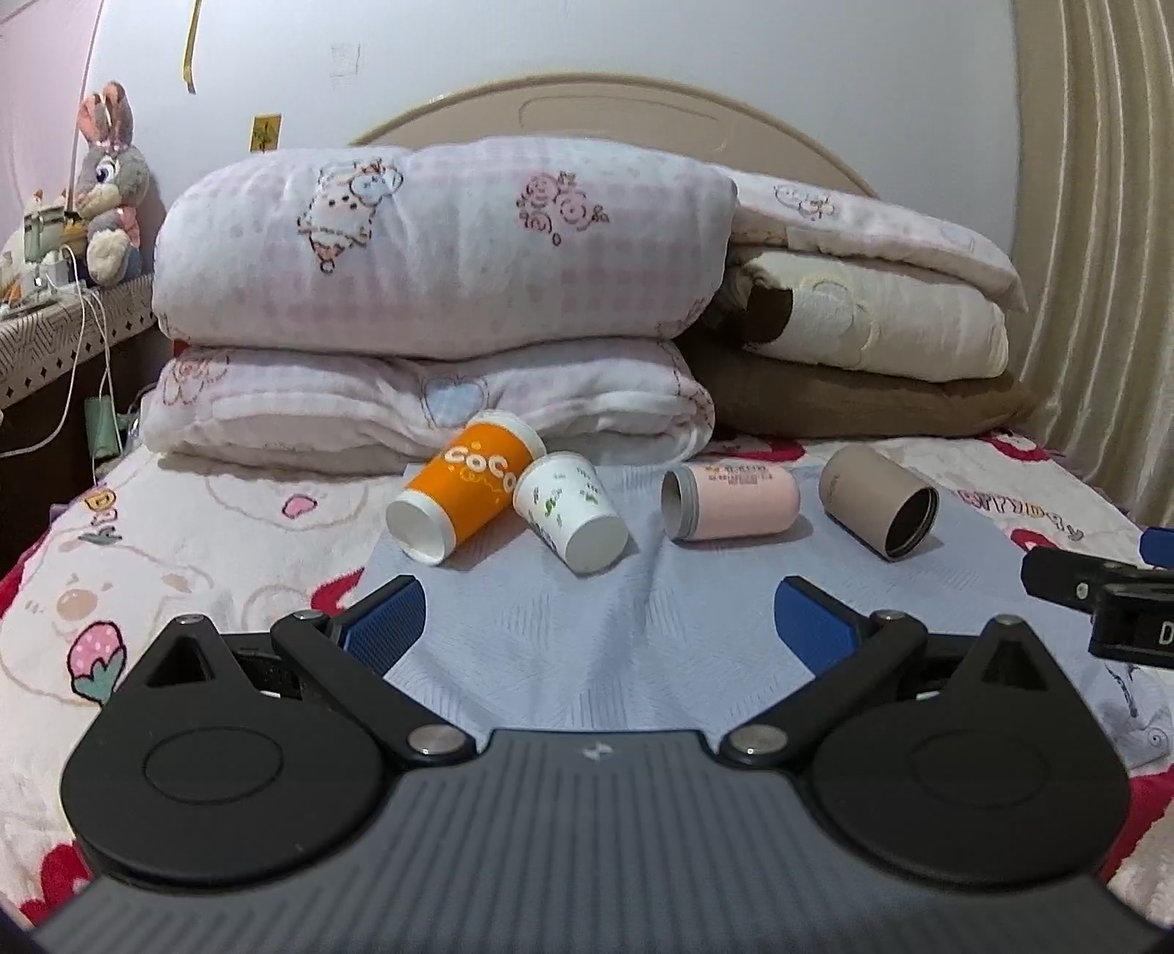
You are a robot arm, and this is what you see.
Which direction, left or right, would a camera pan that heads away from the tan cup at pixel column 877, row 509? Format: JSON Answer: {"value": "left"}
In a left-right mirrored copy of the photo, which side of the tan cup at pixel column 877, row 509 is the white patterned paper cup at pixel column 569, row 509 on, left or right? Format: JSON Answer: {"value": "right"}
